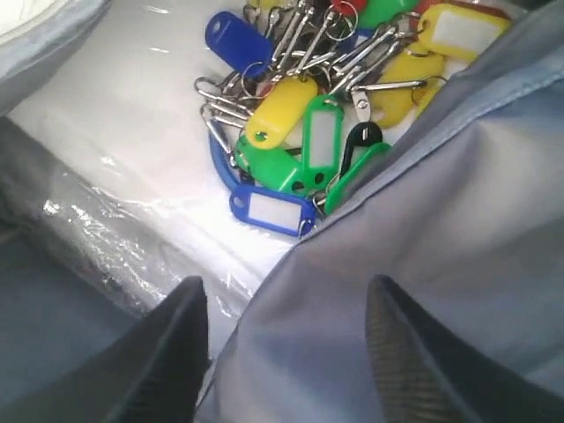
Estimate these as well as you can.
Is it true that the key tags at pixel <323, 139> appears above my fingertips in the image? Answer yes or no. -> Yes.
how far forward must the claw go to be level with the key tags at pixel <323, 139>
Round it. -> 5 inches.
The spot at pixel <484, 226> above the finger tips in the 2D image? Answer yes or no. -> Yes.
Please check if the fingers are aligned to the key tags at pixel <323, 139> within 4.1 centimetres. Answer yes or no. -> Yes.
